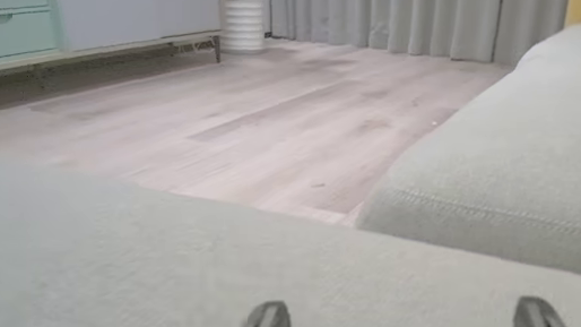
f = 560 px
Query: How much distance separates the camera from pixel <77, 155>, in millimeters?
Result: 1814 millimeters
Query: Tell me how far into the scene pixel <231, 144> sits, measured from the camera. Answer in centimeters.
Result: 192 centimeters
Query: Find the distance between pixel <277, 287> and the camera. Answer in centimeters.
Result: 31 centimeters
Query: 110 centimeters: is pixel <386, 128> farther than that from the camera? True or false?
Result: true
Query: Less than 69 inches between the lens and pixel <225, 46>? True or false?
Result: false
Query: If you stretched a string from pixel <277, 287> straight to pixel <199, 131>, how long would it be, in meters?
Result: 1.77 meters
